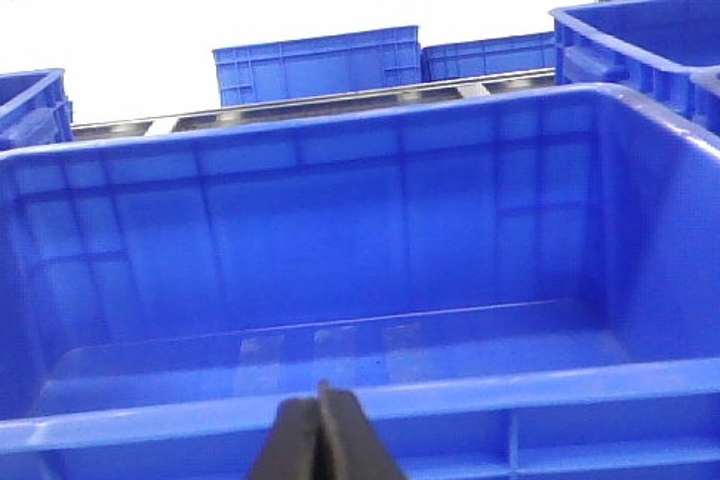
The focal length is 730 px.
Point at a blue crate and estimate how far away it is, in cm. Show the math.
Position in the image: (380, 58)
Edge pixels: (218, 78), (418, 54)
Apparent span = √((418 - 218)² + (78 - 54)²) = 201 px
True span ≈ 42.9 cm
Distance = focal length × true span / apparent span = 730 × 42.9 / 201 = 155.8 cm
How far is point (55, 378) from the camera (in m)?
0.53
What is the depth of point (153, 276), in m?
0.54
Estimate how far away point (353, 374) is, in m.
0.50
